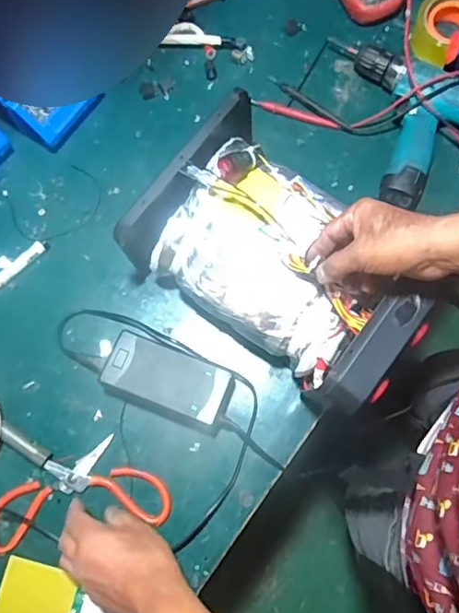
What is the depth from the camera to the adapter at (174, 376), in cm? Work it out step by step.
Opposite edges: (107, 357), (227, 407)
True span across the view: about 15.8 cm
Apparent span = sqrt((227 - 107)^2 + (407 - 357)^2) = 130 px
Focal length: about 530 px
Depth = focal length * true span / apparent span = 530 * 15.8 / 130 = 64.4 cm
